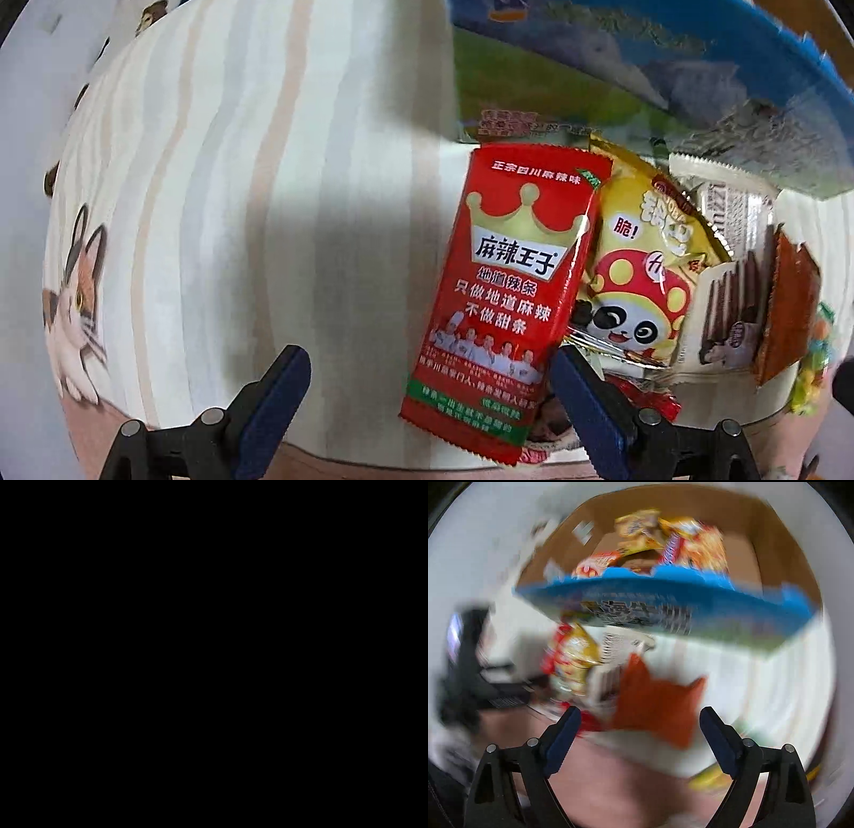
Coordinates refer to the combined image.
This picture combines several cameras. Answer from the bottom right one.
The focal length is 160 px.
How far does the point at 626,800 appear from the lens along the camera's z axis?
185 millimetres

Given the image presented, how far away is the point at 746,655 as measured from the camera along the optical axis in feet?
0.650

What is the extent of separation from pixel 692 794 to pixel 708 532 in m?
0.403

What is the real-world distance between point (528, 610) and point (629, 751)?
37.0cm

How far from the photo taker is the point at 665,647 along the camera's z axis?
225 millimetres

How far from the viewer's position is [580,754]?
0.219m

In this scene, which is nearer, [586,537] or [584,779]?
[584,779]

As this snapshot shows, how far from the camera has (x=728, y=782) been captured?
0.530 ft

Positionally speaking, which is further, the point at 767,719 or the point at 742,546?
the point at 742,546

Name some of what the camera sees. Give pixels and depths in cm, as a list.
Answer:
- orange-red sachet (659,708): 20.8 cm

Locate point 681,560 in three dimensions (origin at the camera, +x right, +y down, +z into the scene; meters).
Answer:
(0.056, -0.138, 0.190)

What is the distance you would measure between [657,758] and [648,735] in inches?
1.44

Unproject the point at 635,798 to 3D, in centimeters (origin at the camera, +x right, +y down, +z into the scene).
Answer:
(-0.6, 20.6, 18.5)

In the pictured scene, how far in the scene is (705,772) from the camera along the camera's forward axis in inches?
6.93

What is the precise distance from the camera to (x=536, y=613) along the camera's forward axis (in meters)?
0.300

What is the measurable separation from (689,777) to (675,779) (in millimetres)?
20

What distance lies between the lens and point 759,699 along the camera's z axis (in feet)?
0.593
